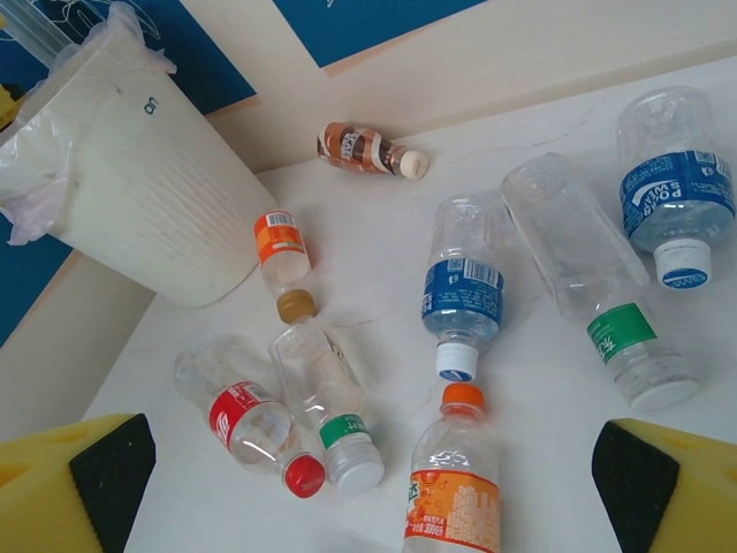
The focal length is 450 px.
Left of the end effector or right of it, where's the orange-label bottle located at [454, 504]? right
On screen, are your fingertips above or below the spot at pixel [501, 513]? above
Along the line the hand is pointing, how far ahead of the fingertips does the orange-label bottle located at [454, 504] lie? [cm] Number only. 11.1
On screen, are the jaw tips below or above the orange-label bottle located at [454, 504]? above
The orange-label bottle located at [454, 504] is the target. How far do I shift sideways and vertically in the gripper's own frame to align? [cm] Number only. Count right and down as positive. [5.0, 17.1]
